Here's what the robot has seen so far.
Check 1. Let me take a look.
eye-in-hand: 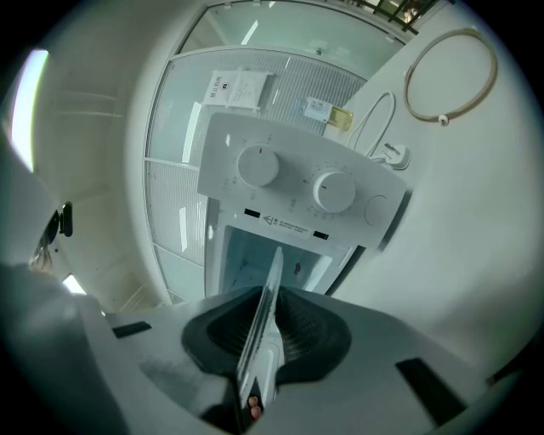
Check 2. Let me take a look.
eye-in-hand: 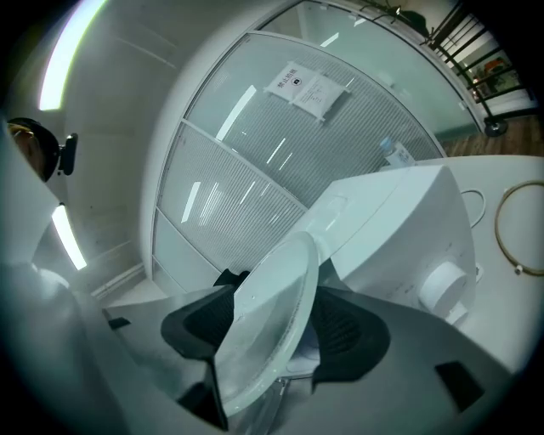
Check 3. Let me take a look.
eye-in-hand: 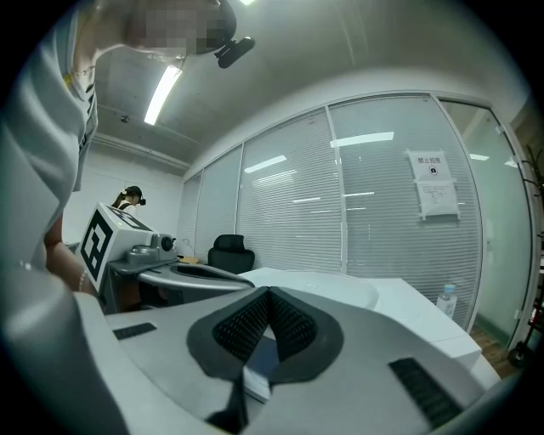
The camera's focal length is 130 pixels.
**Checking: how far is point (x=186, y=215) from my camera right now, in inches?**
89.0 in.

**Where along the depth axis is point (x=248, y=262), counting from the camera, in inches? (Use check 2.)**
44.3 in.

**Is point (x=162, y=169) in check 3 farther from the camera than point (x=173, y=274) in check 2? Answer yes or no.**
Yes.

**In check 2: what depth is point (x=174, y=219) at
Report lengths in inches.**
49.1 in.

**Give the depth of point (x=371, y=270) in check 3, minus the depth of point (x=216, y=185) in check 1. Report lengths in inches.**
20.4 in.

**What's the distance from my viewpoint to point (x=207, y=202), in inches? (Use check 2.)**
41.3 in.

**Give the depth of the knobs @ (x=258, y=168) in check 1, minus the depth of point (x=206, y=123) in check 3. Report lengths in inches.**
-77.4 in.

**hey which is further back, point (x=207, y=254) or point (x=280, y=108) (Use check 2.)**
Point (x=207, y=254).

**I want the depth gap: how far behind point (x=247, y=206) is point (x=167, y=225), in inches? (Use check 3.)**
42.8 in.

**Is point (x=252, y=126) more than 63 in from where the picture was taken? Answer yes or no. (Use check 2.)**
No.

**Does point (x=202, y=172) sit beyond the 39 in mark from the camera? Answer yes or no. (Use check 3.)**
Yes.

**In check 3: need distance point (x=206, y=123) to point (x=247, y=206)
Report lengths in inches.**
91.5 in.

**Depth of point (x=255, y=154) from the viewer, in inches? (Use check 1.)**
4.3 in.

